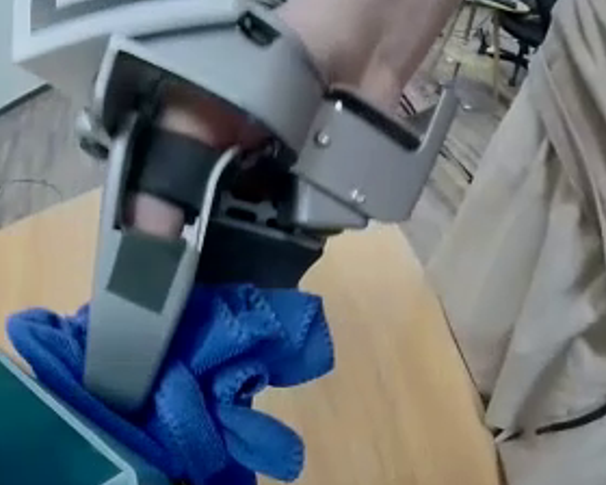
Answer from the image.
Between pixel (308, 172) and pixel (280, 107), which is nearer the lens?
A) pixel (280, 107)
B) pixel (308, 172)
A) pixel (280, 107)
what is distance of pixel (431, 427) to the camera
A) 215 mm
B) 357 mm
B) 357 mm
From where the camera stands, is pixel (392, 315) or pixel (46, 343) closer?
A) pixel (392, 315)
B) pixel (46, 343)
B) pixel (46, 343)
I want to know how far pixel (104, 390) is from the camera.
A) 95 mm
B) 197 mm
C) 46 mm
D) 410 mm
A) 95 mm
